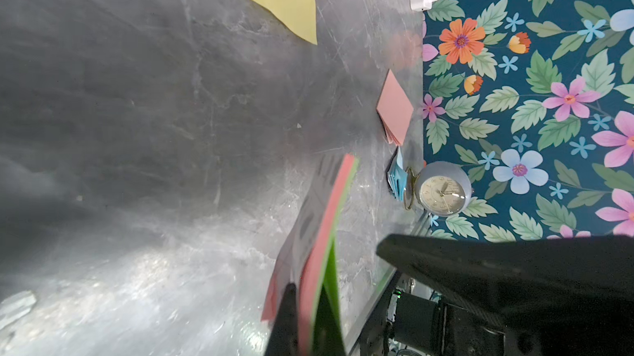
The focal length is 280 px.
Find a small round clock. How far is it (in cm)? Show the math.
Pixel: (442, 186)
Endpoints: (422, 206), (463, 170)
Size in pixels = sqrt((463 - 422)^2 + (206 - 170)^2) = 55 px
Actual size ≈ 8.9 cm
Depth = focal length * actual size / size in pixels = 280 * 8.9 / 55 = 45.3 cm
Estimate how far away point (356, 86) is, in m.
0.317
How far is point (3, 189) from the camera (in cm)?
9.1
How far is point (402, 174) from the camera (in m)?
0.426
